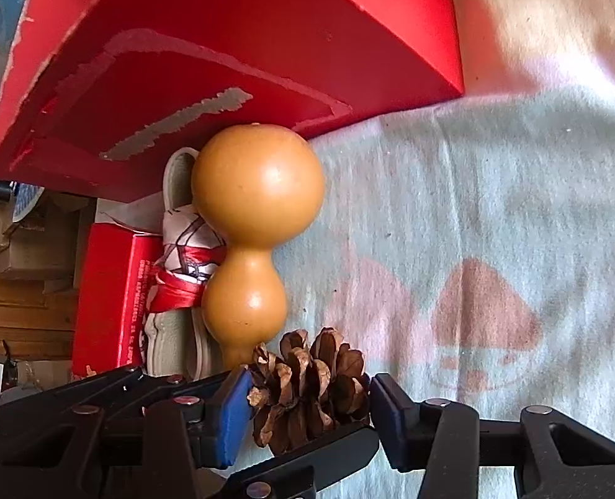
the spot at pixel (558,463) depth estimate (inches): 2.5
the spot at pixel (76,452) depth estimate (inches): 2.6
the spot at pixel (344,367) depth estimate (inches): 5.5
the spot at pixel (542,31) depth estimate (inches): 5.8
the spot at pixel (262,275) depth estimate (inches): 8.0
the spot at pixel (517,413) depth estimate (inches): 5.6
